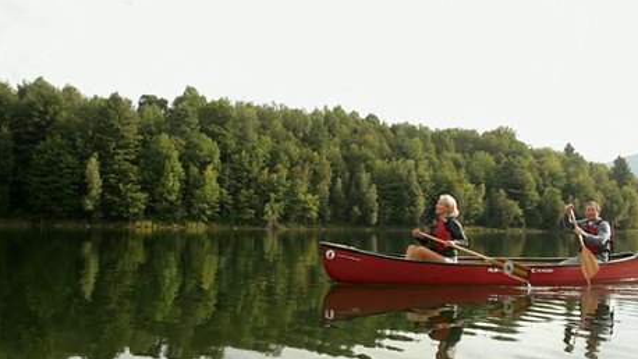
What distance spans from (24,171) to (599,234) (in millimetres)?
57928

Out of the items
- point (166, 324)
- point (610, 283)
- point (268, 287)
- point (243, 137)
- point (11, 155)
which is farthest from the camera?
point (243, 137)

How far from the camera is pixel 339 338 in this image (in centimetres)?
1060

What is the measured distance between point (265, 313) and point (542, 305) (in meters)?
7.48

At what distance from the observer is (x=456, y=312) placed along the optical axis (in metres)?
14.0

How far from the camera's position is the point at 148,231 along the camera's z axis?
58.6 m

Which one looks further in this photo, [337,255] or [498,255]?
[498,255]

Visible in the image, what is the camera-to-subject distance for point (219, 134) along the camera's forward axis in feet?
260

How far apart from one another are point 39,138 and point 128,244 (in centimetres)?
3724

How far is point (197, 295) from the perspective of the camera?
1522cm

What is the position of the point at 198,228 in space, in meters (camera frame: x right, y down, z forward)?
(-13.19, 5.45, 67.50)

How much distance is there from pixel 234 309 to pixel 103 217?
53.6 m

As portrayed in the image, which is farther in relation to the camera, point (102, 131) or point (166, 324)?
point (102, 131)

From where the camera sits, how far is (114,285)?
16.5 m

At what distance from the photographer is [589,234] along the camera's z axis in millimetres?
20684

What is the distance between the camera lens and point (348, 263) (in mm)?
17847

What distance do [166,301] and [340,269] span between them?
18.3ft

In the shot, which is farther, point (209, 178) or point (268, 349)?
point (209, 178)

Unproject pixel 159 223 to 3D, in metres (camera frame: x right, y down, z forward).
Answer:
(-16.80, 4.65, 65.15)

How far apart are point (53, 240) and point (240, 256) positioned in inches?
582

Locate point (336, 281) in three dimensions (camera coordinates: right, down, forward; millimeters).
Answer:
(530, 3091, 18279)

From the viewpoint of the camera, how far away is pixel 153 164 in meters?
66.9

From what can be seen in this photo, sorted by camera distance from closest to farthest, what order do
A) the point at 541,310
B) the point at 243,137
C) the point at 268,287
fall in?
the point at 541,310 < the point at 268,287 < the point at 243,137
